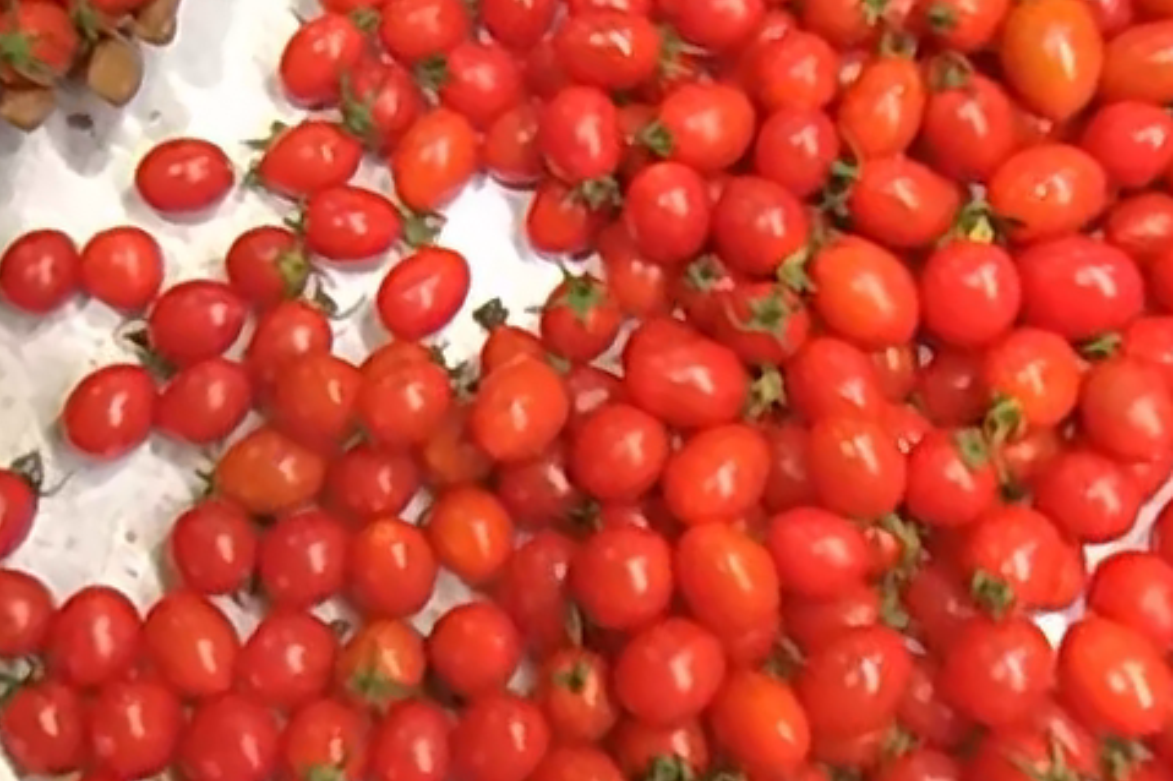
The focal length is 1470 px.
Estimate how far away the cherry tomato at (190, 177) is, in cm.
46.8
